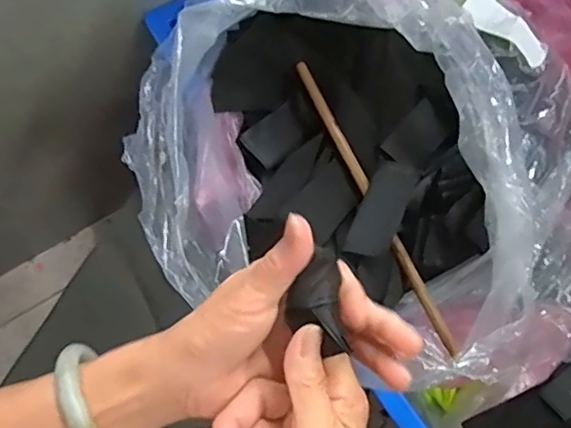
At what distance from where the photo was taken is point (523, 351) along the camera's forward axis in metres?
0.477

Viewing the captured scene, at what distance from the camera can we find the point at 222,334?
308 mm

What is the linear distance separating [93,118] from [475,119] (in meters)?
0.564

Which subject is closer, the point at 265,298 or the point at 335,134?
the point at 265,298

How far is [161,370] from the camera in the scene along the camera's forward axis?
0.319m

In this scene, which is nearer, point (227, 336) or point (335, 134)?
point (227, 336)

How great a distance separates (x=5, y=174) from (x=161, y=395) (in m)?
0.657

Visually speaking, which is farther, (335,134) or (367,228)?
(335,134)

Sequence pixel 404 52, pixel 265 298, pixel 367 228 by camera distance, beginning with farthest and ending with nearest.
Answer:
pixel 404 52 → pixel 367 228 → pixel 265 298

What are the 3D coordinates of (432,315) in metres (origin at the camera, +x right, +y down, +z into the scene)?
(0.139, 0.096, 0.530)

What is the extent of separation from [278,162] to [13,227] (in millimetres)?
569

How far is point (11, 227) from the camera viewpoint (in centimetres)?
99.8

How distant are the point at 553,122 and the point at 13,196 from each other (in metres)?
0.770

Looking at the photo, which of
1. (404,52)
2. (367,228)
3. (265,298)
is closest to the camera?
(265,298)

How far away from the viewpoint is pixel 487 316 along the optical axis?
1.640 feet

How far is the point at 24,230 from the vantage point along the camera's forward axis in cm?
102.3

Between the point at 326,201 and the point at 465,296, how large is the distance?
168 millimetres

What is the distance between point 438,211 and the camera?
53.4 centimetres

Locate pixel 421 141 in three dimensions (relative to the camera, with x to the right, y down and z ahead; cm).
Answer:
(14.4, -7.6, 59.5)

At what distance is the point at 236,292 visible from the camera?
0.311 meters

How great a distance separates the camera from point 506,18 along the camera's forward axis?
572 mm

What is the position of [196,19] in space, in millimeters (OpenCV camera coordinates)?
(-75, -170, 520)

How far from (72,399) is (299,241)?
14.6cm
